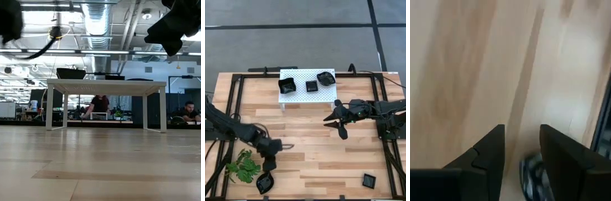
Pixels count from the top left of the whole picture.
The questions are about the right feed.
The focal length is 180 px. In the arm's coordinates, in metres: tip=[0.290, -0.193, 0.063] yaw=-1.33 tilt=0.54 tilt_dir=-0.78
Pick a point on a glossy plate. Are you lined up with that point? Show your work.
Glossy plate: pixel (532, 177)
Spot straight below the gripper: (483, 117)
Gap right in the picture: about 0.048 m
Gap up in the picture: about -0.066 m
Picture right, in the arm's axes = (cos(yaw), sin(yaw)) = (cos(-1.33), sin(-1.33)) = (0.238, -0.971)
Picture up, in the arm's axes = (-sin(yaw), cos(yaw)) = (0.971, 0.238)
Move = gap right * picture right + gap up * picture up = 0.048 * (0.238, -0.971) + (-0.066) * (0.971, 0.238) = (-0.053, -0.062) m
New position = tip + move = (0.290, -0.193) + (-0.053, -0.062) = (0.237, -0.255) m
Length of the move = sqrt((-0.053)^2 + (-0.062)^2) = 0.082 m
Lined up (within 0.02 m)? 0.082 >= 0.02, so no
